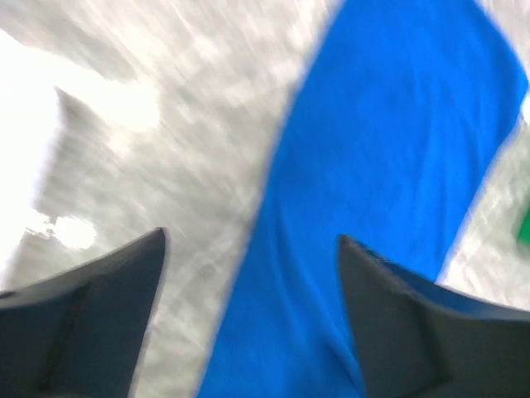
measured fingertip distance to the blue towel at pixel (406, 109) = 30cm.
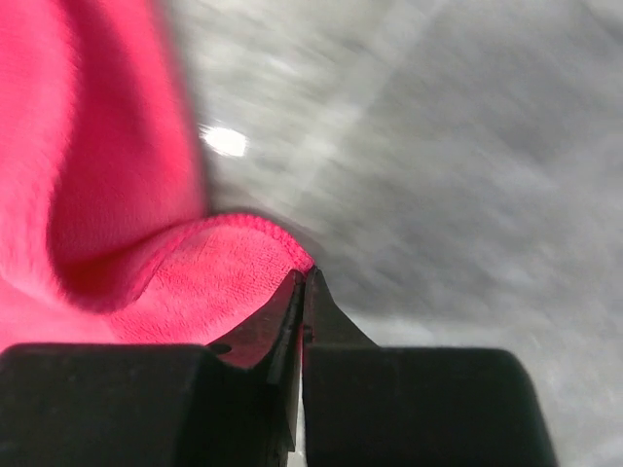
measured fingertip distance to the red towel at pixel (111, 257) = 7cm.
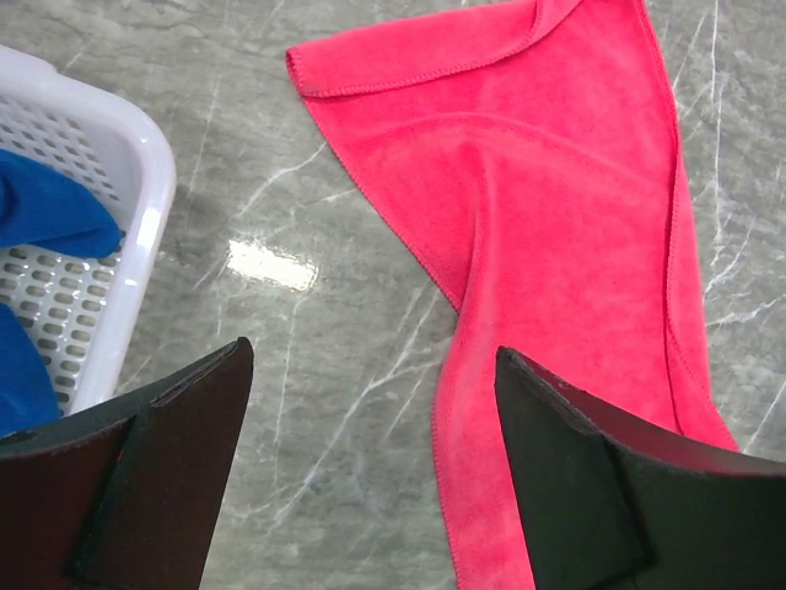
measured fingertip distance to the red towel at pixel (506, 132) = 27cm.
